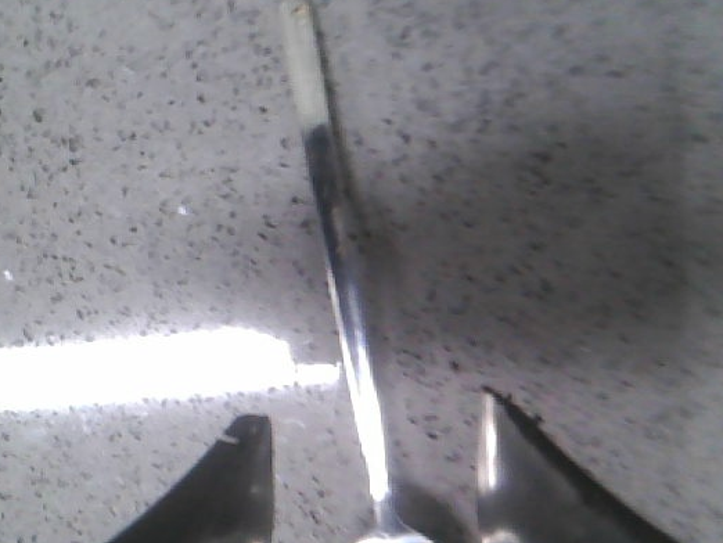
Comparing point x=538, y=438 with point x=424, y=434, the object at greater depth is point x=424, y=434.
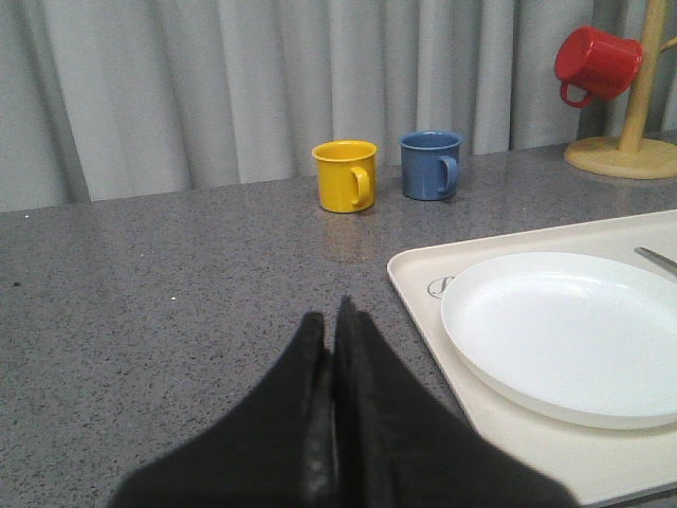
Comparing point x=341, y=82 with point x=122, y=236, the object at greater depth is point x=341, y=82.
